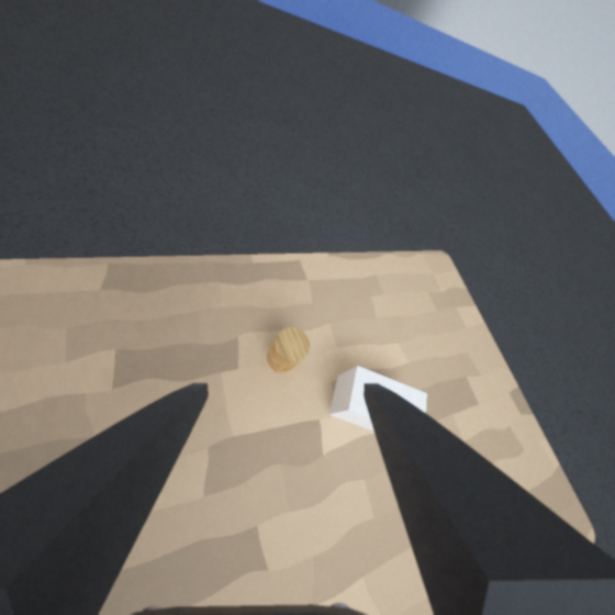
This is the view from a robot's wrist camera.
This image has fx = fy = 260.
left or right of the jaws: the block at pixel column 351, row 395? Right
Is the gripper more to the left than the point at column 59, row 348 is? No
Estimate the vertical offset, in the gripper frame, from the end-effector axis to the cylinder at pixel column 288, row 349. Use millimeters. 5mm up
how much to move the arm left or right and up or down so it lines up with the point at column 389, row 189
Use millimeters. 156mm to the right, 184mm up
